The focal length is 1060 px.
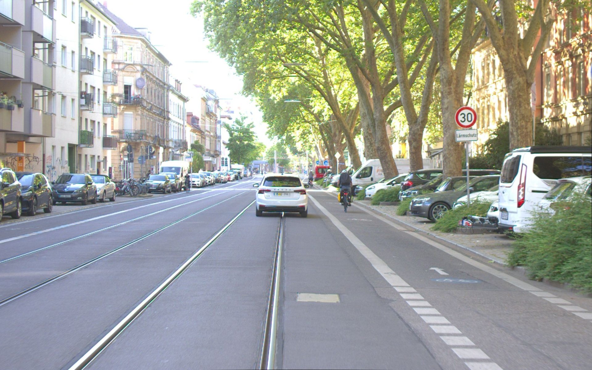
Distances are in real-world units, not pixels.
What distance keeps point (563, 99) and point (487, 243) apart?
46.0 m

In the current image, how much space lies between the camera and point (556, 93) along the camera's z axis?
2696 inches

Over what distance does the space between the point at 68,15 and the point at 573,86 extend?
32.9 m

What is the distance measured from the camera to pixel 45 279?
14.5m

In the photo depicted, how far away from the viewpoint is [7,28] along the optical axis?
55292mm

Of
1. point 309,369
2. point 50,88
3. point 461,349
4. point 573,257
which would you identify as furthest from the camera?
point 50,88

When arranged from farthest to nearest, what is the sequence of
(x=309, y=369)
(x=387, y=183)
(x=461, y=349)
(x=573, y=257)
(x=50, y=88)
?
(x=50, y=88) > (x=387, y=183) > (x=573, y=257) > (x=461, y=349) > (x=309, y=369)

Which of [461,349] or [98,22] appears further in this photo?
[98,22]

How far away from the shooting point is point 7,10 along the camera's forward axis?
50469 millimetres

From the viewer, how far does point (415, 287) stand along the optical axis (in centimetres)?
1401

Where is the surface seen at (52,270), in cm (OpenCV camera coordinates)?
(-361, 132, 1578)

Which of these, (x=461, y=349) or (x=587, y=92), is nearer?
(x=461, y=349)

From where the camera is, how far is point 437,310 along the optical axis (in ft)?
38.9

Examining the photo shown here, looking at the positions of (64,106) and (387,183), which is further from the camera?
(64,106)

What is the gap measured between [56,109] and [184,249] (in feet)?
161

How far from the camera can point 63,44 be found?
6931cm

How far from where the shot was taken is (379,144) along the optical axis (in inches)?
2819

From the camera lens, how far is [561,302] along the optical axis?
12868 millimetres

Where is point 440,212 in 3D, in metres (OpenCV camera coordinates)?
(4.51, 0.97, 32.49)

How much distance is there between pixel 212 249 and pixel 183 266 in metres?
3.65

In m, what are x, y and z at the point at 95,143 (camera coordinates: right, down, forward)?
(-14.52, -2.71, 77.32)

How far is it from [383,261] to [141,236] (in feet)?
24.4

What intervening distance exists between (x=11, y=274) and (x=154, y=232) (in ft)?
32.0
